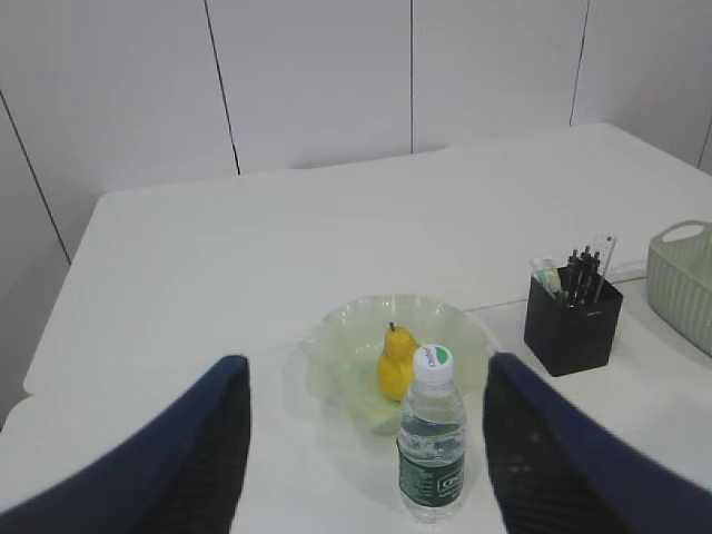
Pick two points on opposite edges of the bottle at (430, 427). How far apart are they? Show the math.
Real span ~ 5.4 cm
Edge pixels: (399, 427), (464, 427)
Apparent span = 464 - 399 = 65 px
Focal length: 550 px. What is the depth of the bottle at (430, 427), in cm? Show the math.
Depth = focal length * real span / apparent span = 550 * 5.4 / 65 = 45.7 cm
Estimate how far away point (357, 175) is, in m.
1.193
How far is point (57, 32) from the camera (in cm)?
98.9
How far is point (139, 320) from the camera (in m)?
0.797
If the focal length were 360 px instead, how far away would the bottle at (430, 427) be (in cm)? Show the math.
Depth = focal length * real span / apparent span = 360 * 5.4 / 65 = 29.9 cm
